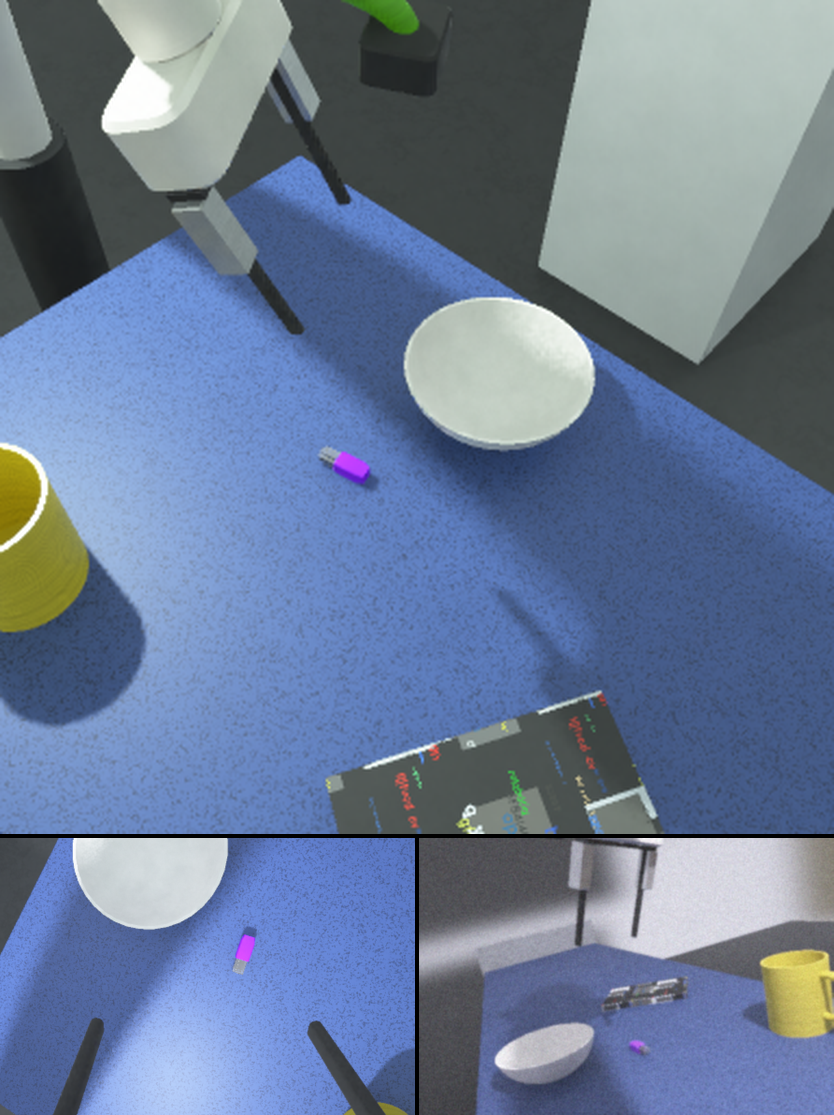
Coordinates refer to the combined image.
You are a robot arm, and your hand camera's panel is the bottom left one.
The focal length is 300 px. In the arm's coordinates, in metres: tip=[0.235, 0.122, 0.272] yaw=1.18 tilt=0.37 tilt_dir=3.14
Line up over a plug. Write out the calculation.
Plug: at (243, 953)
Where the gripper would land: (211, 970)
Offset right in the picture ≈ 0.032 m
Offset up in the picture ≈ 0.021 m
Picture right, in the arm's axes = (cos(yaw), sin(yaw)) = (cos(1.18), sin(1.18)) = (0.381, 0.925)
Picture up, in the arm's axes = (-sin(yaw), cos(yaw)) = (-0.925, 0.381)
Move = offset right × picture right + offset up × picture up = 0.032 × (0.381, 0.925) + 0.021 × (-0.925, 0.381) = (-0.007, 0.038) m
Goal = tip + move = (0.235, 0.122) + (-0.007, 0.038) = (0.228, 0.160) m
Length of the move = √((-0.007)² + 0.038²) = 0.039 m
Lined up before moving (within 0.02 m)? 0.039 ≥ 0.02, so no
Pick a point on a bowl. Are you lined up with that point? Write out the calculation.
Bowl: at (149, 848)
Where the gripper would land: (211, 970)
Offset right in the picture ≈ -0.070 m
Offset up in the picture ≈ 0.131 m
Picture right, in the arm's axes = (cos(yaw), sin(yaw)) = (cos(1.18), sin(1.18)) = (0.381, 0.925)
Picture up, in the arm's axes = (-sin(yaw), cos(yaw)) = (-0.925, 0.381)
Move = offset right × picture right + offset up × picture up = -0.070 × (0.381, 0.925) + 0.131 × (-0.925, 0.381) = (-0.148, -0.015) m
Goal = tip + move = (0.235, 0.122) + (-0.148, -0.015) = (0.087, 0.107) m
Length of the move = √((-0.148)² + (-0.015)²) = 0.149 m
Lined up (within 0.02 m)? 0.149 ≥ 0.02, so no
